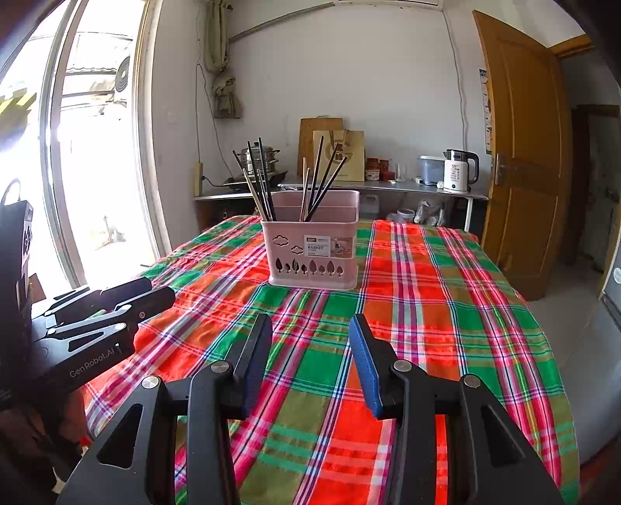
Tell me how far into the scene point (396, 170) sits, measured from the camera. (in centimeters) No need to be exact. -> 140 centimetres
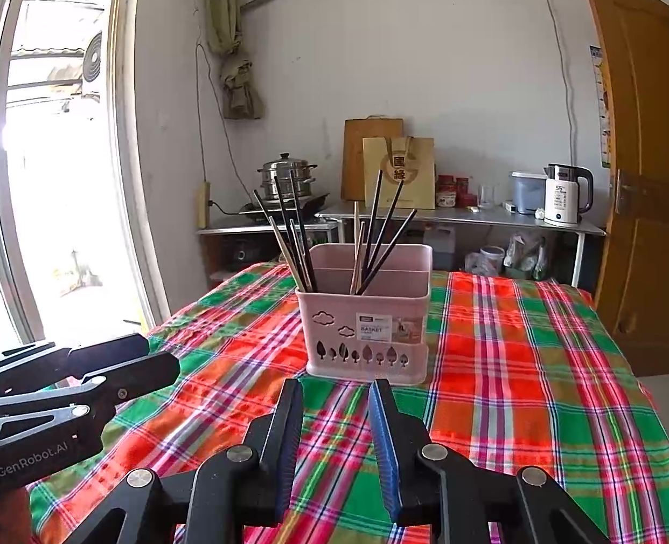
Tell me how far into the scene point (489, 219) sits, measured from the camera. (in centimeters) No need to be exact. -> 117 centimetres
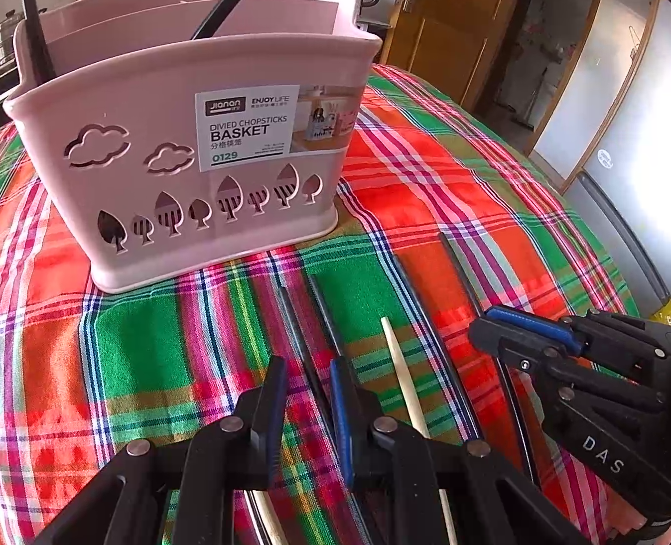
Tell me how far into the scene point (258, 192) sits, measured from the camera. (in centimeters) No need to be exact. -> 13 centimetres
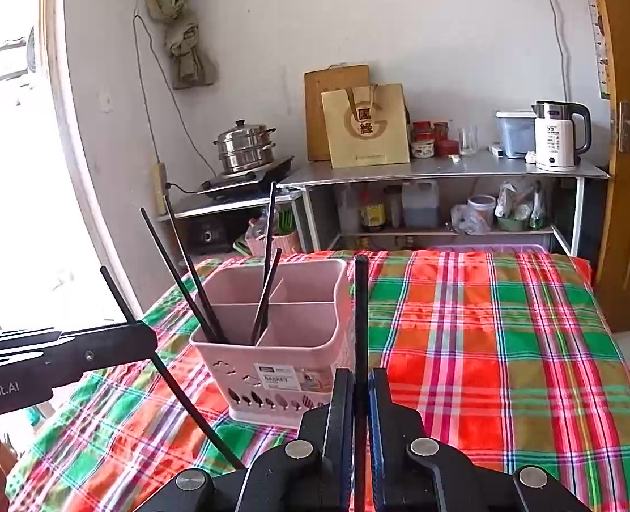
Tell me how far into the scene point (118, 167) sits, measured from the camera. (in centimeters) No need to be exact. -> 130 centimetres
